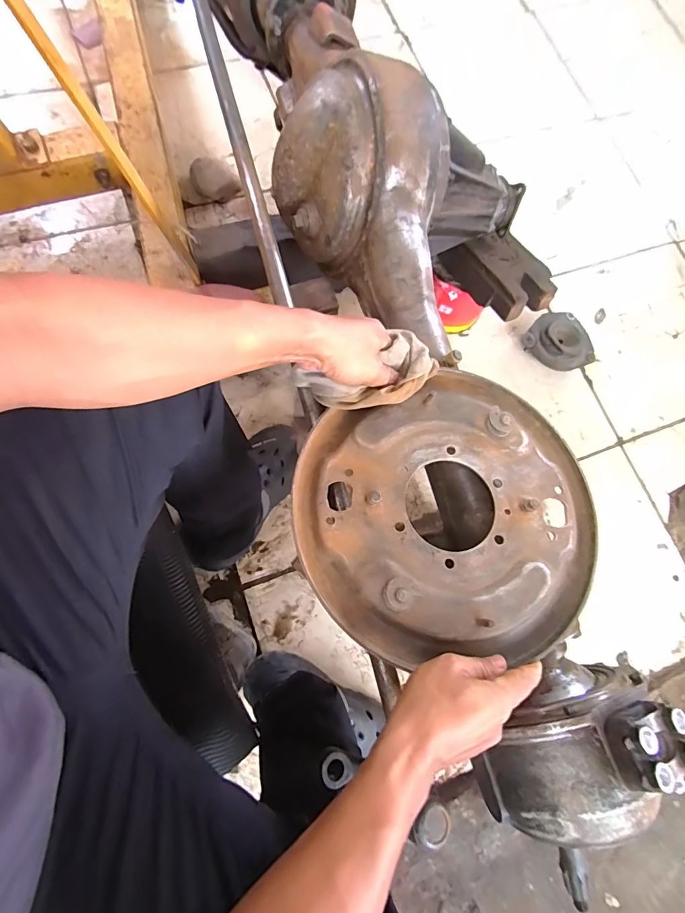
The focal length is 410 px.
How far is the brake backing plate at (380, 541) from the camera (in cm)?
40.6
